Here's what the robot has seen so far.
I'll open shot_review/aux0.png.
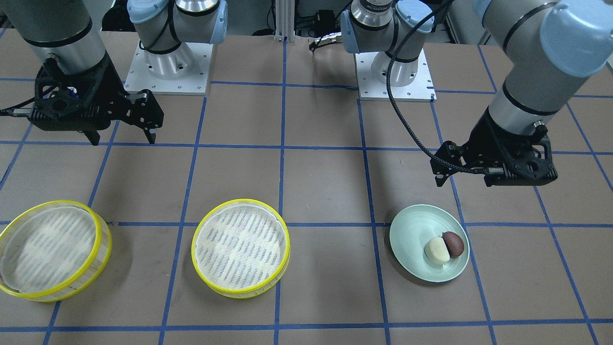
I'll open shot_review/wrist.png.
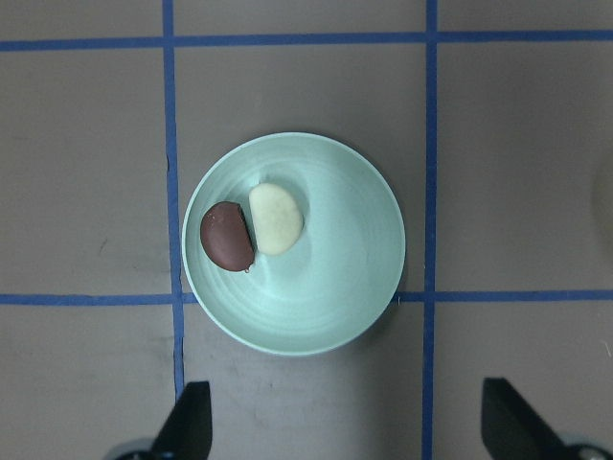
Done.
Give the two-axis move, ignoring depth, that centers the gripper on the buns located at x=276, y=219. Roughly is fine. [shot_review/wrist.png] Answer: left 4 cm, then up 4 cm
